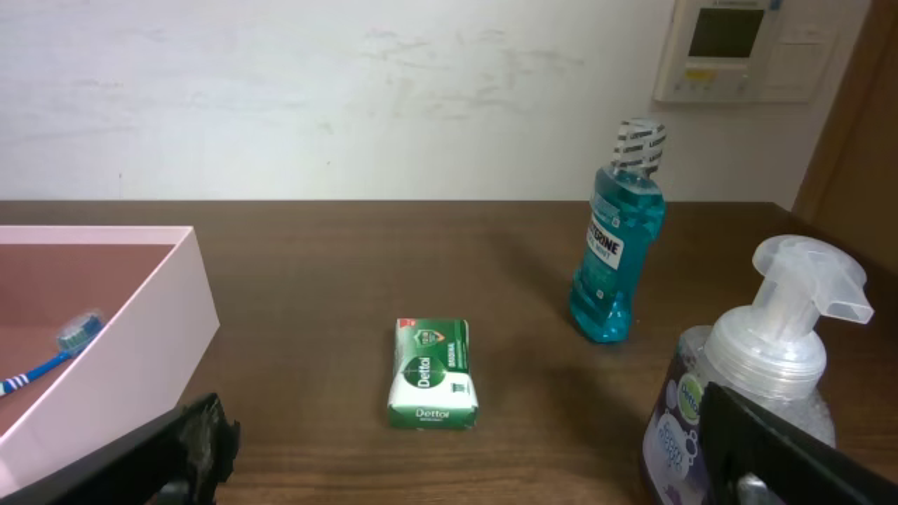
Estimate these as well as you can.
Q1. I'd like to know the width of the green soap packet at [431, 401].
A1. 50 mm.

